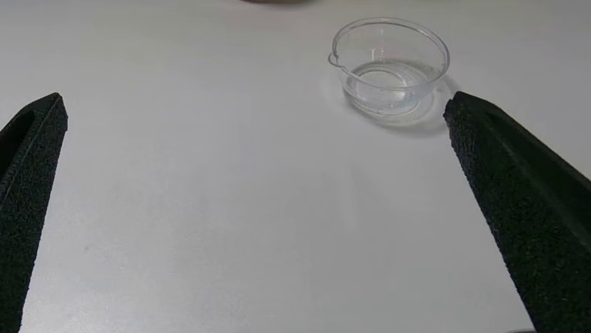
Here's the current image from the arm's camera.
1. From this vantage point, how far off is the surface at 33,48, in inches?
16.9 in
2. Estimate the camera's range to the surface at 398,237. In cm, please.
33.1 cm
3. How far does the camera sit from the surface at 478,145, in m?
0.118 m
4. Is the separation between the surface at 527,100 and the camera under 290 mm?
no
